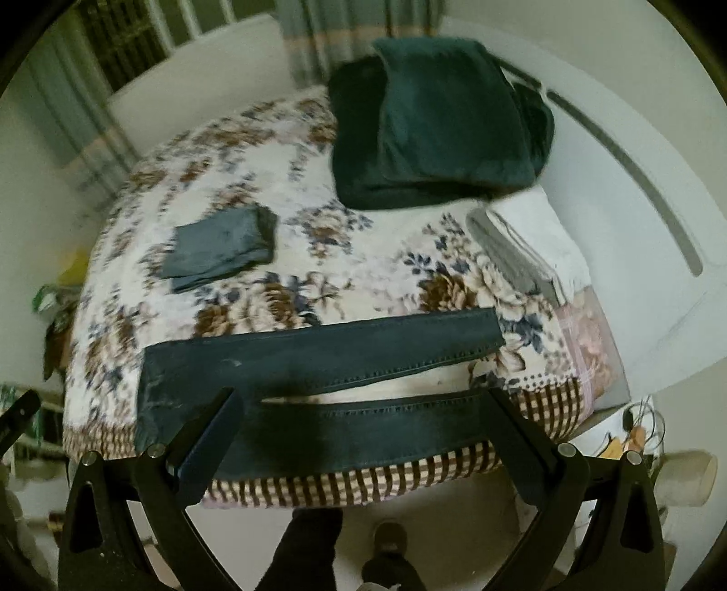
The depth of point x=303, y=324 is 60.4 centimetres.
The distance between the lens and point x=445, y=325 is 57.8 centimetres.
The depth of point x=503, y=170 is 57.2 centimetres.
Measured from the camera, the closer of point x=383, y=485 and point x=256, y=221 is point x=383, y=485.
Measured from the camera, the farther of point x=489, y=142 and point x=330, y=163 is point x=330, y=163.
